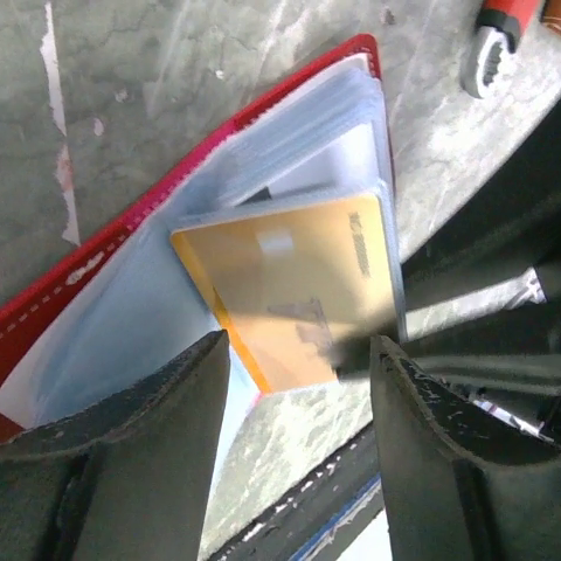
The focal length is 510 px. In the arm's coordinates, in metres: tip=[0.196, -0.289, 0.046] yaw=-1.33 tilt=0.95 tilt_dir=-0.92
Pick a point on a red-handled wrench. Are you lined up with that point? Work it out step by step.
Red-handled wrench: pixel (497, 29)
Spot straight below the gripper: (274, 330)
Gap right in the image ≈ 0.154 m
Gap up in the image ≈ 0.073 m
Image right, in the arm's axes = (cos(yaw), sin(yaw)) = (cos(-1.33), sin(-1.33)) = (0.238, -0.971)
Image up, in the arm's axes = (-sin(yaw), cos(yaw)) = (0.971, 0.238)
Move = gap right · image right + gap up · image up = 0.154 · (0.238, -0.971) + 0.073 · (0.971, 0.238) = (0.108, -0.132) m
New position = tip + move = (0.196, -0.289) + (0.108, -0.132) = (0.304, -0.421) m
Distance to move = √(0.108² + (-0.132)²) = 0.171 m
Lined up (within 0.02 m)? 0.171 ≥ 0.02, so no
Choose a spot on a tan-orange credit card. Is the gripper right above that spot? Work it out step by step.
Tan-orange credit card: pixel (288, 268)
Spot straight below the gripper: (274, 330)
Gap right in the image ≈ 0.000 m
Gap up in the image ≈ 0.025 m
Image right, in the arm's axes = (cos(yaw), sin(yaw)) = (cos(-1.33), sin(-1.33)) = (0.238, -0.971)
Image up, in the arm's axes = (-sin(yaw), cos(yaw)) = (0.971, 0.238)
Move = gap right · image right + gap up · image up = 0.000 · (0.238, -0.971) + 0.025 · (0.971, 0.238) = (0.024, 0.006) m
New position = tip + move = (0.196, -0.289) + (0.024, 0.006) = (0.220, -0.283) m
Distance to move = √(0.024² + 0.006²) = 0.025 m
Lined up (within 0.02 m)? 0.025 ≥ 0.02, so no
